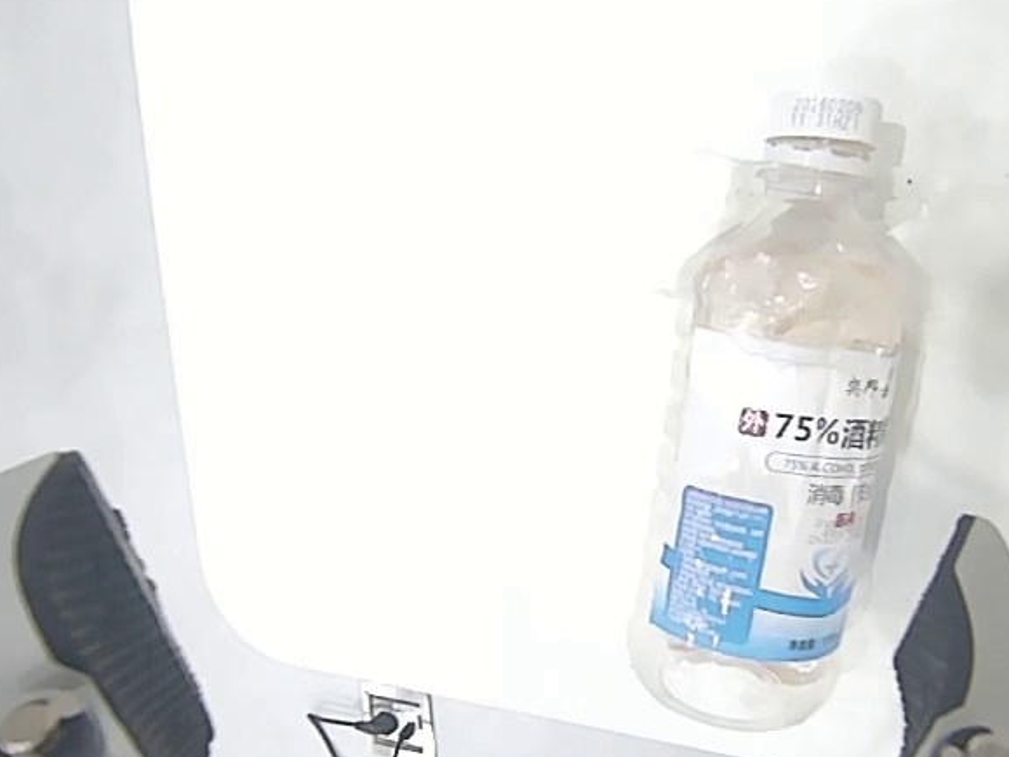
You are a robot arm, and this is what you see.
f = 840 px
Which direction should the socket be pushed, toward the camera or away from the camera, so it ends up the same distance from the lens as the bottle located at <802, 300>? toward the camera
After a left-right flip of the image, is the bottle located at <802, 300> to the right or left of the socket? left
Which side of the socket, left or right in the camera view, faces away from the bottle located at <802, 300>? left
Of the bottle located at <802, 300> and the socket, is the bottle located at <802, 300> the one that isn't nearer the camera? no
